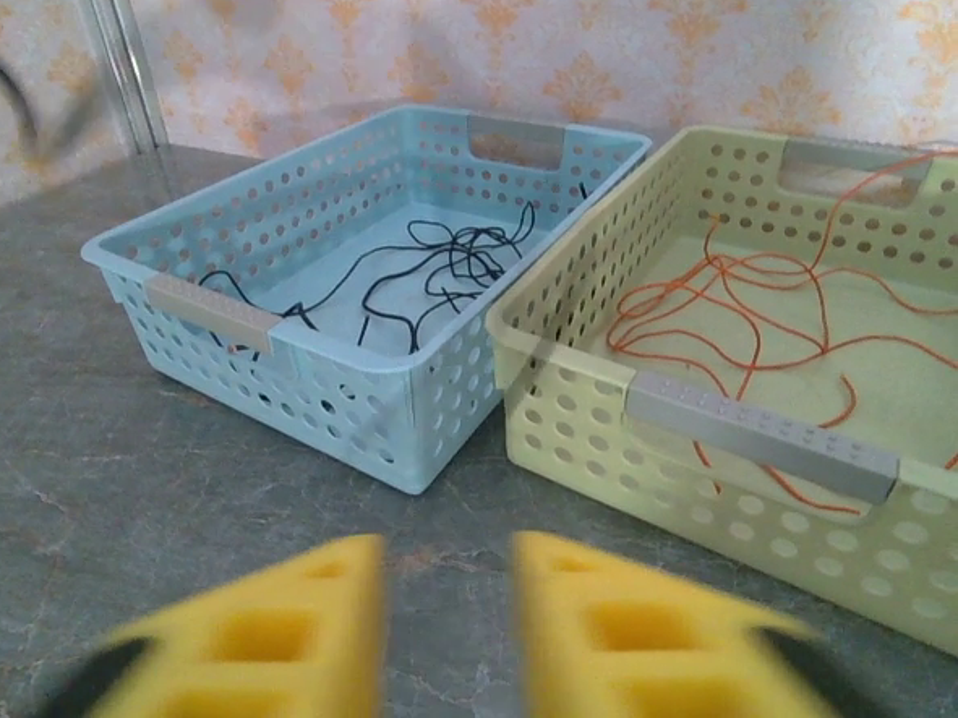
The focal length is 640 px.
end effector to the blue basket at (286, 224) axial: 13.8 in
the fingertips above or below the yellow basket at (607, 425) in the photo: below
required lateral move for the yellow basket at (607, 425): right
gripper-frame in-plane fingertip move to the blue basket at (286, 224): left: 4.3 in; down: 2.2 in
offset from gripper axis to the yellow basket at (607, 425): right: 2.4 in; down: 2.7 in
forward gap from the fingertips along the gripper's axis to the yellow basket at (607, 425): 5.3 in
